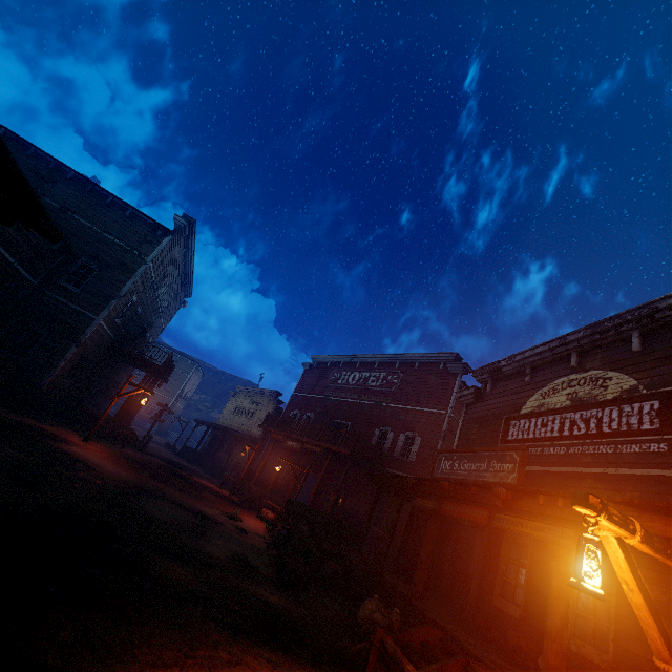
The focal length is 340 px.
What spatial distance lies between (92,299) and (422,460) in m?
19.1

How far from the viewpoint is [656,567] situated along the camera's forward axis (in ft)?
18.6

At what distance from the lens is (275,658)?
4.84 meters

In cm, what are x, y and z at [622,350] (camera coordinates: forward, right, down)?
(832, 709, 35)

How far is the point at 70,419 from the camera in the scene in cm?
1848

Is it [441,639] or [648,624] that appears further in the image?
[441,639]

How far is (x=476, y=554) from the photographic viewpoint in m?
11.8

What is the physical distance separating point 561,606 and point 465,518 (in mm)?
2589

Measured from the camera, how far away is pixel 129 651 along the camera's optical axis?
359 centimetres

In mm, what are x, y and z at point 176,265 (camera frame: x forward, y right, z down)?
(23188, -10978, -4891)

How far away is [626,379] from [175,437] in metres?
64.1

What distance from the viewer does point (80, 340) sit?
52.9 ft

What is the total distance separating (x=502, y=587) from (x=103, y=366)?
23.2 meters

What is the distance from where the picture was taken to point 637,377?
7.61m

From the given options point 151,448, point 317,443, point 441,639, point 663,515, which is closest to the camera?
point 663,515

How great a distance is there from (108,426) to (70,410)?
2168 mm

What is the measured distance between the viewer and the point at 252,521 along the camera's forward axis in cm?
1530

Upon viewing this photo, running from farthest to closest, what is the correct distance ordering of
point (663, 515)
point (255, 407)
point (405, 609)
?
point (255, 407) > point (405, 609) > point (663, 515)

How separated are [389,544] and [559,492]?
6995mm

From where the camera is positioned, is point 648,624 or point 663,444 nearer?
point 648,624

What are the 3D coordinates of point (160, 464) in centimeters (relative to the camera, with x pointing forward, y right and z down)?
(1947, -1019, 745)

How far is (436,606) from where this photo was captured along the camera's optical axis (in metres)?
8.52

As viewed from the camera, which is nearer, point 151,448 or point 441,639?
point 441,639
